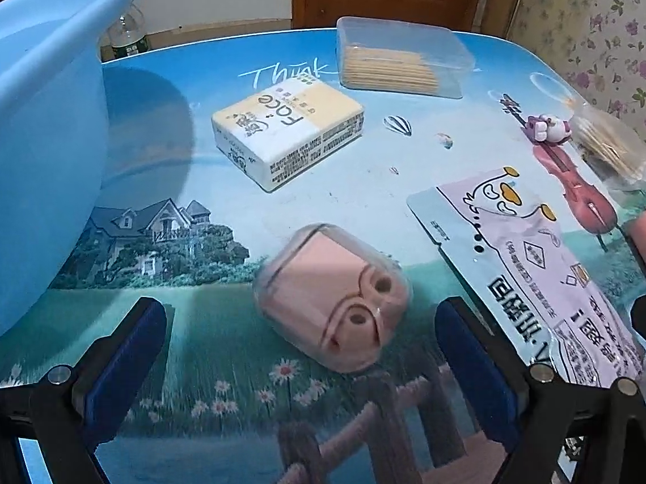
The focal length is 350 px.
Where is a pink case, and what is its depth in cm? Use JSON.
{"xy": [331, 294], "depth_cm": 9.9}
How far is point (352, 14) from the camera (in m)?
1.382
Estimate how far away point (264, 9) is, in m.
1.341
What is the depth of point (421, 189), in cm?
16.2
